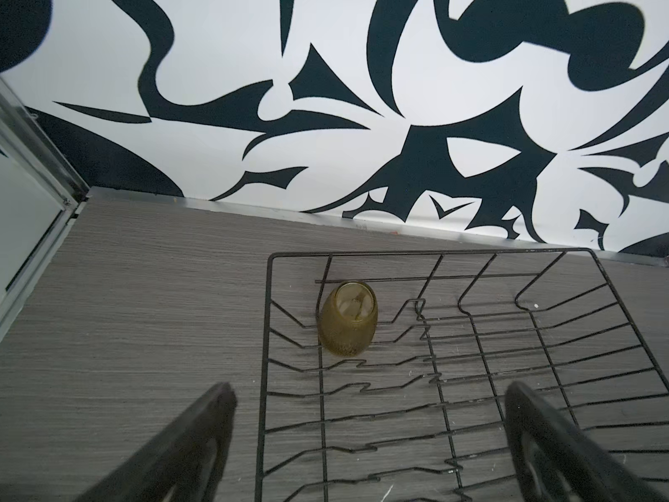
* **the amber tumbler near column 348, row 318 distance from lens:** 30.3cm.
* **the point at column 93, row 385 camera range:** 34.5cm.
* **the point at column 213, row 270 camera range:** 42.2cm.
